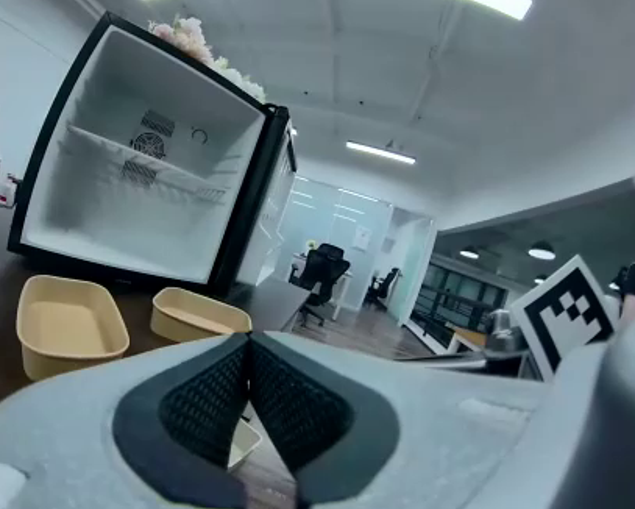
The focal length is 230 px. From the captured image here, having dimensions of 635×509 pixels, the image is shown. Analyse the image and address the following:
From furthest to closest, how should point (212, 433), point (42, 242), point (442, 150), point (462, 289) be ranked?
point (462, 289) → point (442, 150) → point (42, 242) → point (212, 433)

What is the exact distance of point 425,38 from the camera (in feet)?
7.33

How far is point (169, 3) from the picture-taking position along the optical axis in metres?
1.80

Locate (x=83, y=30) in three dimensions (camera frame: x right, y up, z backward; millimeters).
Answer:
(-2751, 2803, -1141)

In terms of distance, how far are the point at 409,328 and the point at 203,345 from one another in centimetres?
557.0

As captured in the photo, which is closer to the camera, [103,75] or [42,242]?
[42,242]

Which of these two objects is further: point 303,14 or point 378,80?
point 378,80

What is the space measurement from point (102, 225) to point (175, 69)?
42.4 cm

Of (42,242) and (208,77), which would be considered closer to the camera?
(42,242)

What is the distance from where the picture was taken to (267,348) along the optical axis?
98 mm

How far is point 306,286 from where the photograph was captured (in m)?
3.01

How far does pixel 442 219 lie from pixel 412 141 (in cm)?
174.7

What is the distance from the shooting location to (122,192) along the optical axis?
0.45 m

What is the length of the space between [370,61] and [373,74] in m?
0.25

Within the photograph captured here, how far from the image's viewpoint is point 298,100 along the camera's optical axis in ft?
13.57

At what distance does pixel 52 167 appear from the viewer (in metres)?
0.22

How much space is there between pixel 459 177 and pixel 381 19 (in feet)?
12.43

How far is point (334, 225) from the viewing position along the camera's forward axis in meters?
5.07

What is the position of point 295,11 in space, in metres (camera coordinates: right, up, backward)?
(-0.058, 3.105, -2.129)

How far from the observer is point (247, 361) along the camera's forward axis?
10.3 cm

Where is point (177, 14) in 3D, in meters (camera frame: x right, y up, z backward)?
(-1.875, 3.621, -1.998)

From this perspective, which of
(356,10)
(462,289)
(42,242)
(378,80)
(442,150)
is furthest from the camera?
(462,289)

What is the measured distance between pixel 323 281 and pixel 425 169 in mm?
3923
